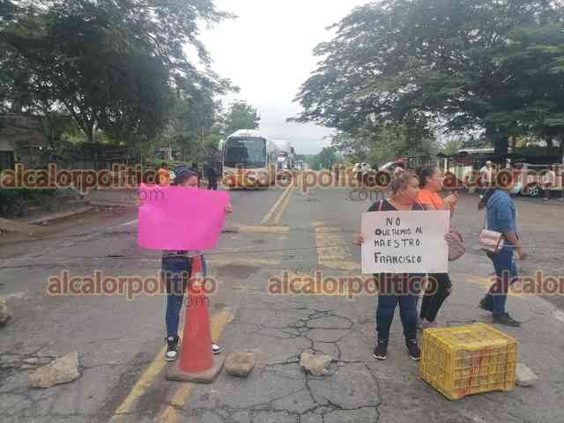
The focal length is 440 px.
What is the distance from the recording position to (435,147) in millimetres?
56000

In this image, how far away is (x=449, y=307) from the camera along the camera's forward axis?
537cm

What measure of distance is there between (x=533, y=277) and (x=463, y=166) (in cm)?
2304

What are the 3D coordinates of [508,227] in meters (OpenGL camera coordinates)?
(2.33, -0.17, -4.54)

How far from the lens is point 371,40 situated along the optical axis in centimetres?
2664

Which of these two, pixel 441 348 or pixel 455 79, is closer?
pixel 441 348

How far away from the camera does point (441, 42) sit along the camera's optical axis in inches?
925

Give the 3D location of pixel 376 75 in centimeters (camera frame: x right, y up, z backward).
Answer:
(579, 832, -2692)

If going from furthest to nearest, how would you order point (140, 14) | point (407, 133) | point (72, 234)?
1. point (407, 133)
2. point (140, 14)
3. point (72, 234)

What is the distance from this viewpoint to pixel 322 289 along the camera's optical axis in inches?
239

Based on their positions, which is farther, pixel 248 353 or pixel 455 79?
pixel 455 79

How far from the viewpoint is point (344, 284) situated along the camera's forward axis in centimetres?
631

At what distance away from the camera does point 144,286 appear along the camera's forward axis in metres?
6.16

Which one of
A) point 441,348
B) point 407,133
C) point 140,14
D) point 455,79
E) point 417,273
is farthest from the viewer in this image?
point 407,133

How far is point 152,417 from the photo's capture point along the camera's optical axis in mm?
3045

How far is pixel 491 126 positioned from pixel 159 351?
78.7ft

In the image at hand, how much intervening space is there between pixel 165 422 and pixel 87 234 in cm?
858

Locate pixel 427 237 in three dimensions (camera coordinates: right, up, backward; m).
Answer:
(1.31, -0.23, -3.95)

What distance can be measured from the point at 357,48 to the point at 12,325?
26474mm

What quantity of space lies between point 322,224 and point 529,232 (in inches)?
203

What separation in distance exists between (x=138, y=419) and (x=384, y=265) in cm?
226

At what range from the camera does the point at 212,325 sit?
4.70 m

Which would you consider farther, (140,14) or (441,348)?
(140,14)
